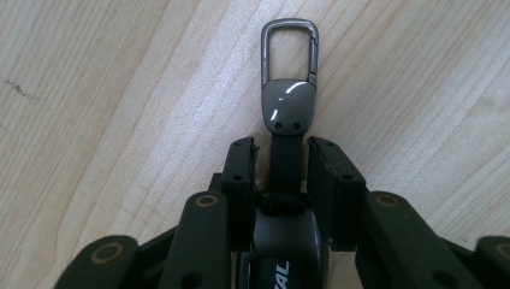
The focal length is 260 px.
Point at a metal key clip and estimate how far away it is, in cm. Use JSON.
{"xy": [288, 93], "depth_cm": 8.5}
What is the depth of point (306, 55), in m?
0.102
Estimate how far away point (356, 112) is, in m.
0.105
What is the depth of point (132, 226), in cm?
12.7
